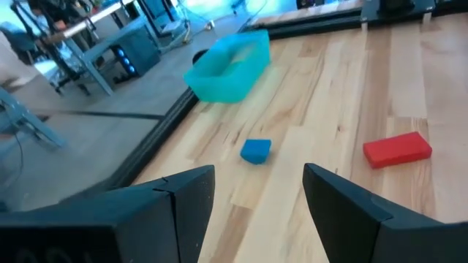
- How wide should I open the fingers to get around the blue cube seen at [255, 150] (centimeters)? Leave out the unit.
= 4.2
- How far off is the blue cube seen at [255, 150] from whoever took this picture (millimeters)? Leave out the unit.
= 332
